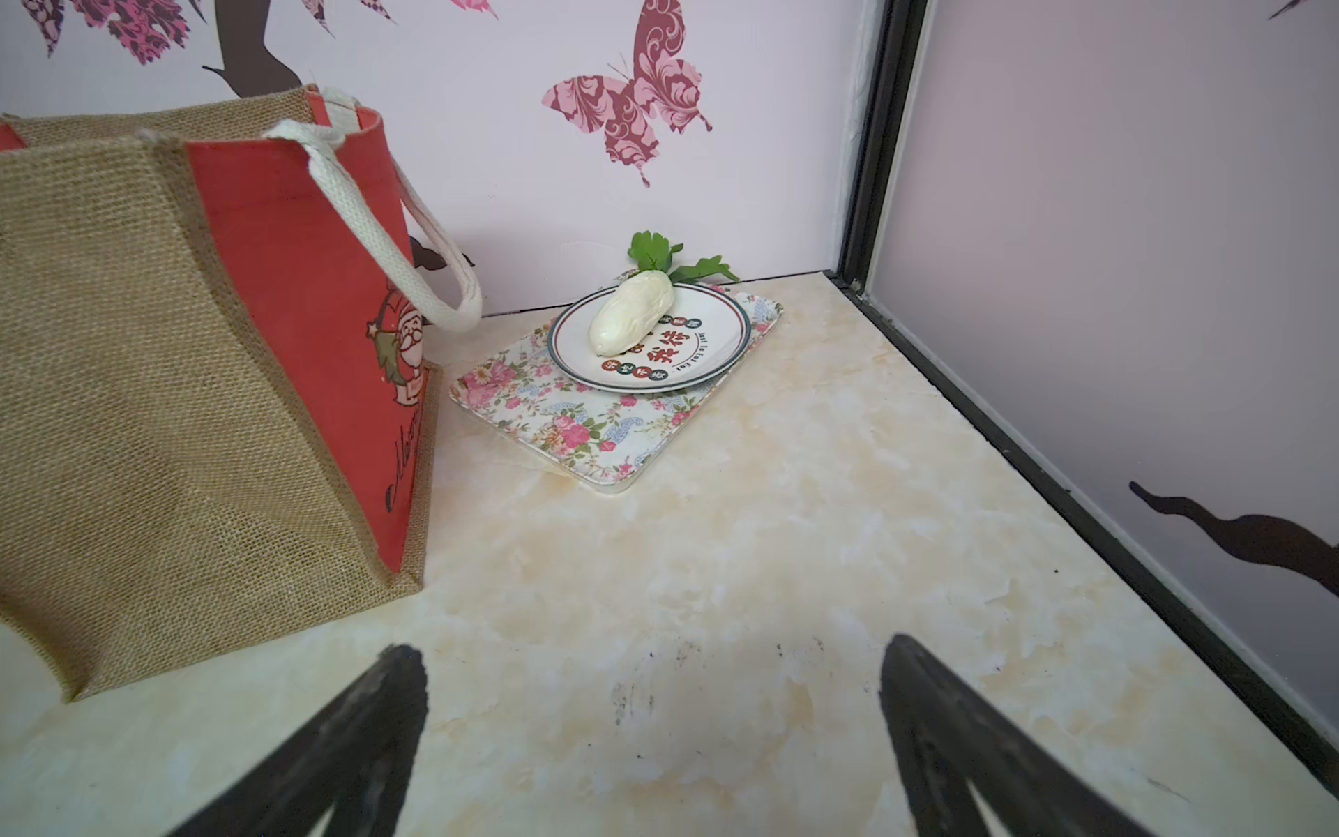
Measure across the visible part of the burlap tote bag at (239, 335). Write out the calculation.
Physical size ≈ 32.1 cm
Edges: (239, 100), (239, 647)
Size in pixels = 647 - 100 = 547 px
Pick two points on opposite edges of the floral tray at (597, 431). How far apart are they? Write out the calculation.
Physical size ≈ 21.9 cm
Edges: (451, 384), (681, 426)
Size in pixels = √((681 - 451)² + (426 - 384)²) = 234 px
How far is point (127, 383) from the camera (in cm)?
21.2
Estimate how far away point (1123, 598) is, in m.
0.27
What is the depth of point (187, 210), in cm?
16.9
